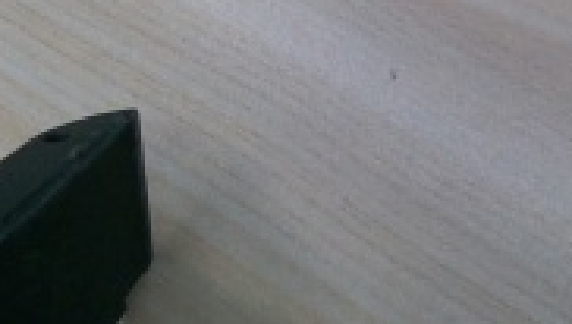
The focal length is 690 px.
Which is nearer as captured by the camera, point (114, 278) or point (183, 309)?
point (114, 278)

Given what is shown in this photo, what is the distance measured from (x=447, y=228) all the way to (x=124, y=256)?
45 mm

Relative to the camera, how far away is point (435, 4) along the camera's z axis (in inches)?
4.43

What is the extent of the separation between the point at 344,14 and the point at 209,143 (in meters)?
0.031

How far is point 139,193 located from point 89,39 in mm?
45

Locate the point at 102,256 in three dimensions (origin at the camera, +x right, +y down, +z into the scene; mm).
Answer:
(-19, 10, 79)

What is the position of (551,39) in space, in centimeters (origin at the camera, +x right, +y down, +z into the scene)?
(4.4, -2.0, 10.7)

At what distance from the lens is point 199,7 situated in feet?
0.391

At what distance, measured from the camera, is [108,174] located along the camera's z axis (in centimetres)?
7.8

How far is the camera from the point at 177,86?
4.52 inches

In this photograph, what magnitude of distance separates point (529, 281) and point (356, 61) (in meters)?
0.044

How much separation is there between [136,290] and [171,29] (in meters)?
0.043

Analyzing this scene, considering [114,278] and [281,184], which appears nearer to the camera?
[114,278]

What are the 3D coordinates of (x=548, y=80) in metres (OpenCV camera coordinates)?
(0.042, -0.013, 0.105)

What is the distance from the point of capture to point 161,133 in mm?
112

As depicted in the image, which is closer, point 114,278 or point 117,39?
point 114,278

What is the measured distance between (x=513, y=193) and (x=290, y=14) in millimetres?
48

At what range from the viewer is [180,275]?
104 mm

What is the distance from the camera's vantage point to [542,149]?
0.332 feet

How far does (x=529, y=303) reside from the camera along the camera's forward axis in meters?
0.094

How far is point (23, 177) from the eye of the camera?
7.1cm
